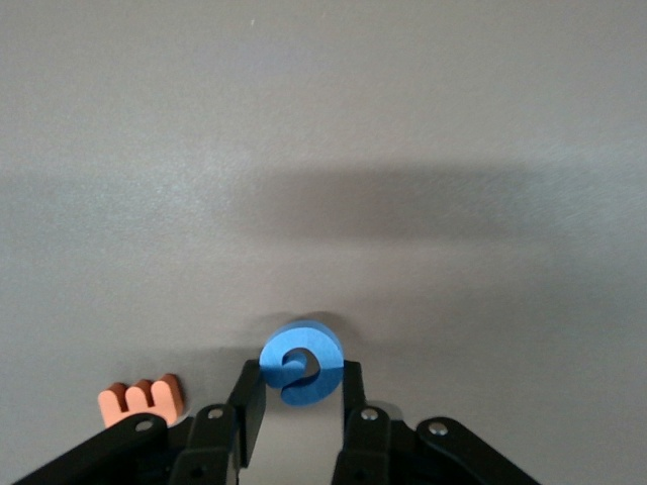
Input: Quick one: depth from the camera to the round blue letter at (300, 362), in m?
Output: 0.148 m.
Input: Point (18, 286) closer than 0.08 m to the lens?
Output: No.
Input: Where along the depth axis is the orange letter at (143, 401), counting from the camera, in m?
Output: 0.164 m.
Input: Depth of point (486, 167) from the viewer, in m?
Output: 0.159 m.
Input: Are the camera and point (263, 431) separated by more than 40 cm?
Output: No.
